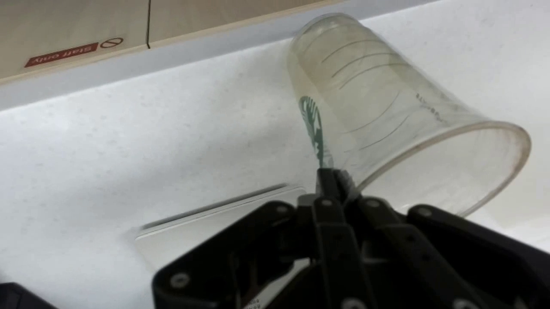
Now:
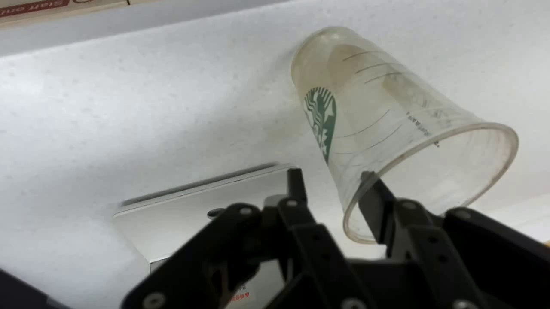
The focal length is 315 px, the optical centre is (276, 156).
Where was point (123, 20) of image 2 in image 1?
[145, 63]
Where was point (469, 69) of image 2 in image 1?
[463, 88]
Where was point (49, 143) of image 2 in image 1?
[79, 173]
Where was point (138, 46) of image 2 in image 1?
[157, 84]
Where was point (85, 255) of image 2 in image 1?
[109, 278]
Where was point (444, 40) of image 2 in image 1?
[436, 63]
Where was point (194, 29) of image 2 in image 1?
[205, 67]
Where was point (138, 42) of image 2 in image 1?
[157, 81]
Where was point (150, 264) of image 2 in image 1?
hidden
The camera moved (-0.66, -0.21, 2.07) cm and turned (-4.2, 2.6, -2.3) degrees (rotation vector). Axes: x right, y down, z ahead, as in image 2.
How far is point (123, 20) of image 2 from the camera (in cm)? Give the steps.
Same point in image 1: (145, 63)
Lens distortion: small
With the camera's turn undone = (145, 63) rotated by (4.2, -2.6, 2.3) degrees = (129, 29)
Parallax in y = 29 - 20 = 9 px, too small to triangulate
Depth ≈ 19.9 cm
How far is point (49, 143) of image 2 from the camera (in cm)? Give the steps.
Same point in image 1: (79, 173)
Lens distortion: small
With the camera's turn undone = (79, 173) rotated by (4.2, -2.6, 2.3) degrees = (59, 142)
Parallax in x = 59 - 49 = 10 px
Pixels from centre = 59 - 276 = -217 px
Depth = (focal length * move right - pixels from centre * move ahead) / parallax = (315 * (-0.66) - (-217) * 2.07) / 10 = (-207.9 - (-449.19)) / 10 = 241.29 / 10 = 24.1 cm
